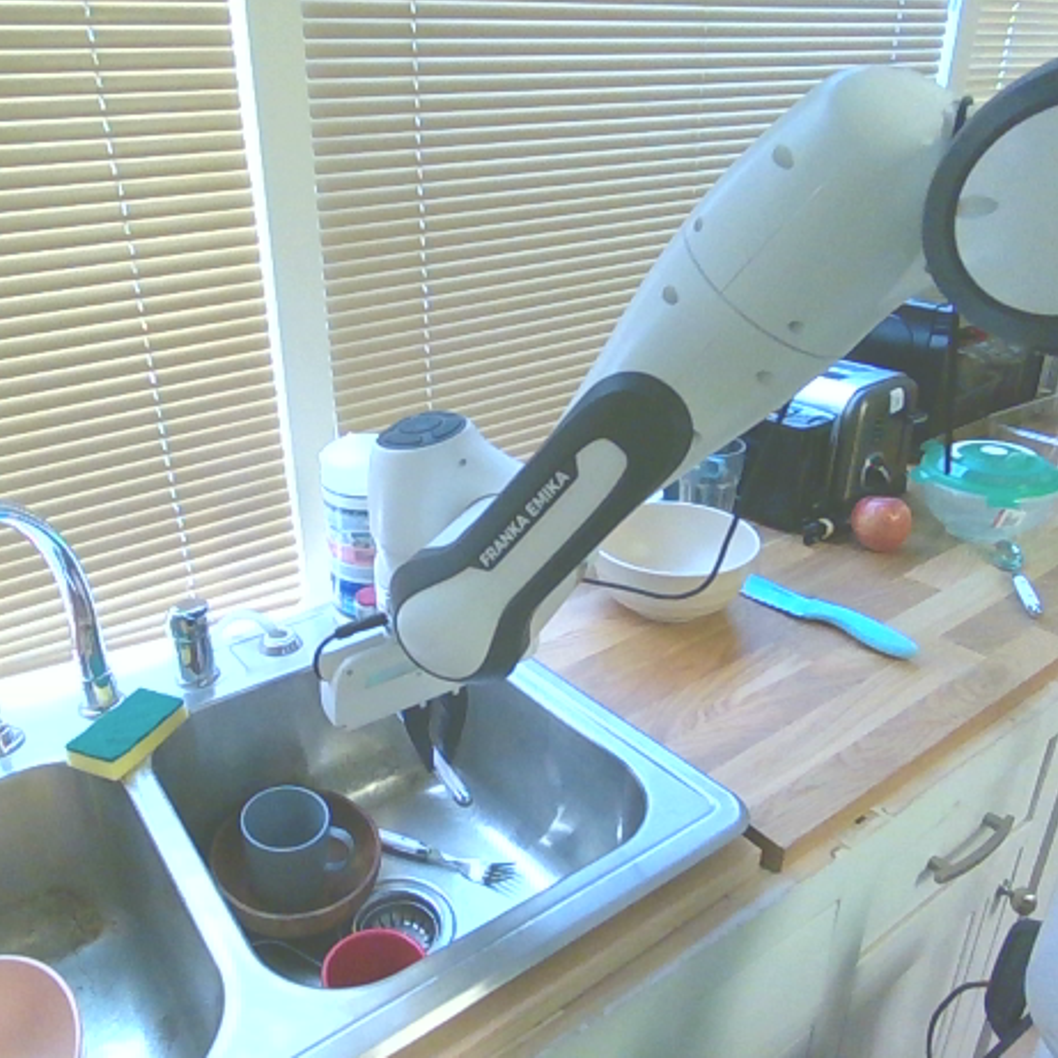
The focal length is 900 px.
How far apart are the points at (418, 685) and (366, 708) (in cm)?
5.0
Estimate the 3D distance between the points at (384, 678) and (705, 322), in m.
0.41
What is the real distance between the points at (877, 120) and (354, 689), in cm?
52.6
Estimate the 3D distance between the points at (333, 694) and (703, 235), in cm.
44.7
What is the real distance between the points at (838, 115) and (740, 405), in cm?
14.0
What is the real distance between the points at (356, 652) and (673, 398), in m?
0.35
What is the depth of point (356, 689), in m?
0.74
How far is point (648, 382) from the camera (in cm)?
46.7
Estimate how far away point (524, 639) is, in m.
0.57
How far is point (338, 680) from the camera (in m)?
0.72
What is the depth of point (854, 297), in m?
0.43
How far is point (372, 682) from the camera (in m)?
0.74
